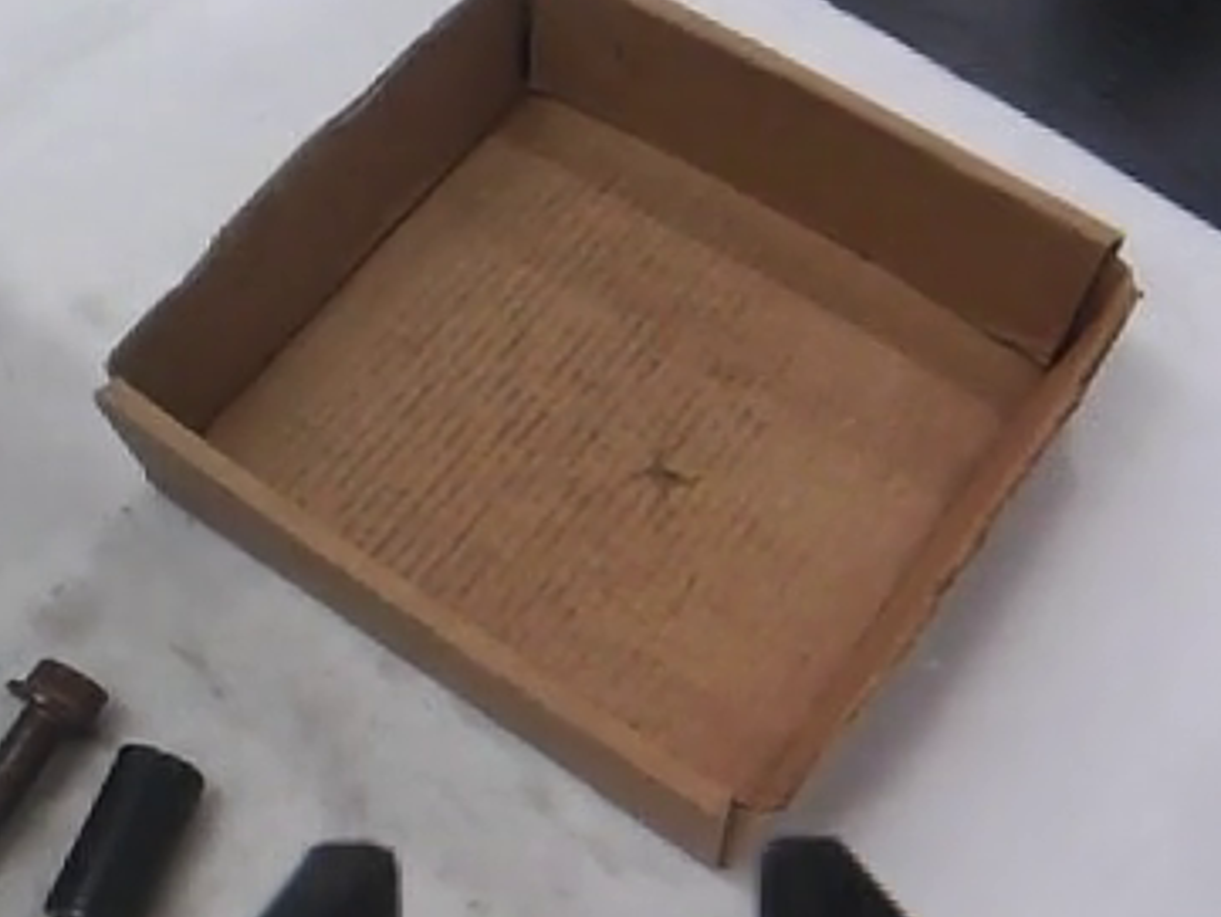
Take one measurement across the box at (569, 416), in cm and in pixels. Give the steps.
Physical size ≈ 15.8 cm
Edges: (403, 659), (809, 68)
Size in the image = √((809 - 403)² + (659 - 68)²) = 717 px
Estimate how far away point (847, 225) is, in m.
0.387
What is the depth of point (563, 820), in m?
0.328
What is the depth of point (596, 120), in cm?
41.0
